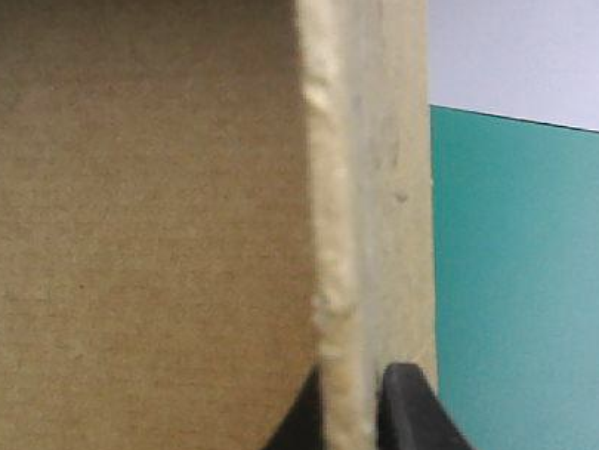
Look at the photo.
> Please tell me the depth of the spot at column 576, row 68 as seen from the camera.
About 603 mm
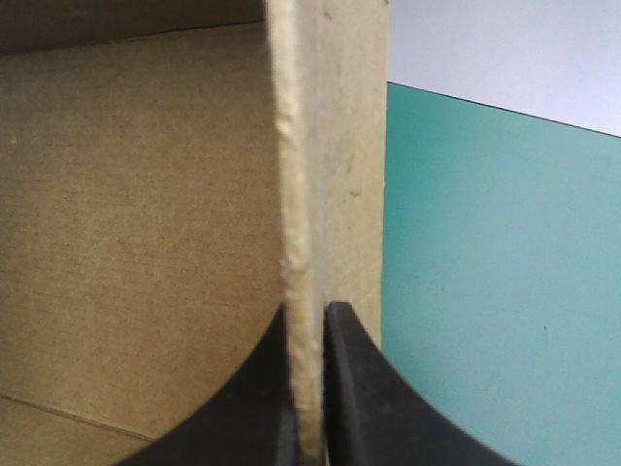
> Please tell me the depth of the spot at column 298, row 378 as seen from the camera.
About 86 mm
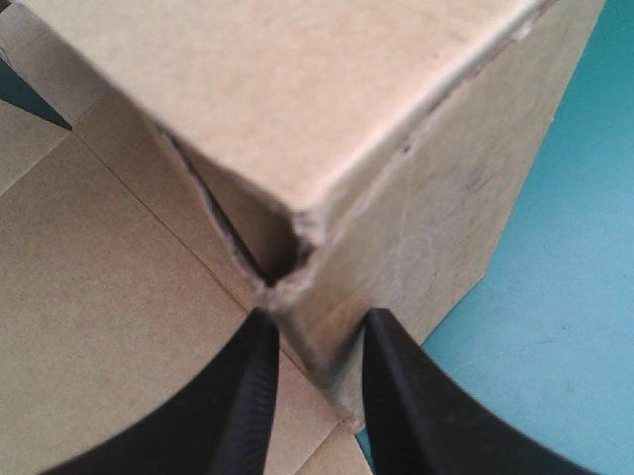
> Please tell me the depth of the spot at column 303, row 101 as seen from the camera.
About 72 mm
